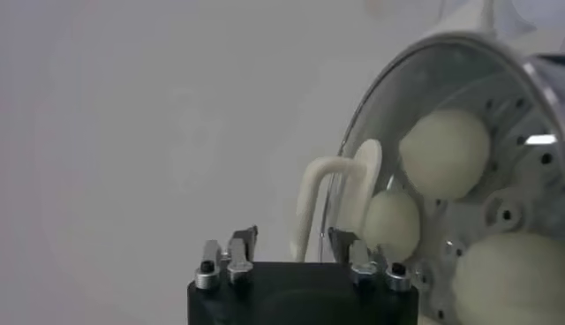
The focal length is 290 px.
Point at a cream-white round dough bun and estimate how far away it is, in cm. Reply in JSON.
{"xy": [444, 149], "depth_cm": 23.6}
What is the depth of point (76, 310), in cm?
55.9
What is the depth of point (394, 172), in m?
0.33
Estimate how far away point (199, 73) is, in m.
0.53
